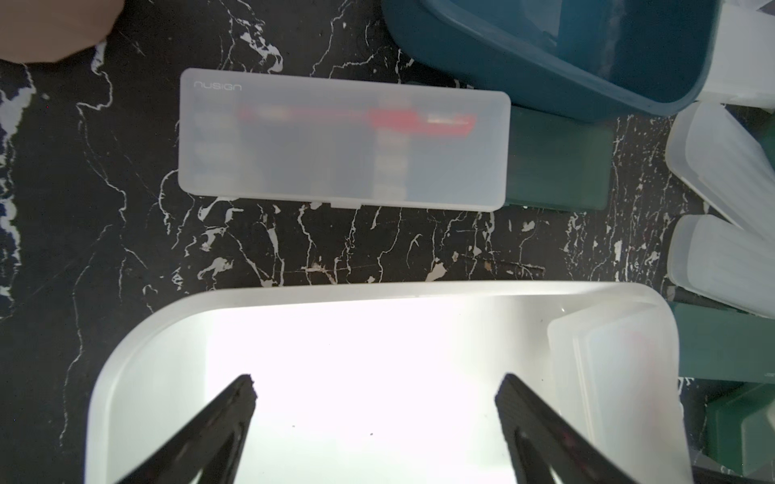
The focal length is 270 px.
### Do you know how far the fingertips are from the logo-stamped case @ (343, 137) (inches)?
approx. 5.0 inches

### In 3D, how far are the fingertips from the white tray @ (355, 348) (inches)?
approx. 4.4 inches

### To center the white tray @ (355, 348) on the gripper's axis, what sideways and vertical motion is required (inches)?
0.7 inches left, 2.9 inches down

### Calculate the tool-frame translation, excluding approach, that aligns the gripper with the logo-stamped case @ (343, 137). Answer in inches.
0.8 inches left, 2.5 inches up

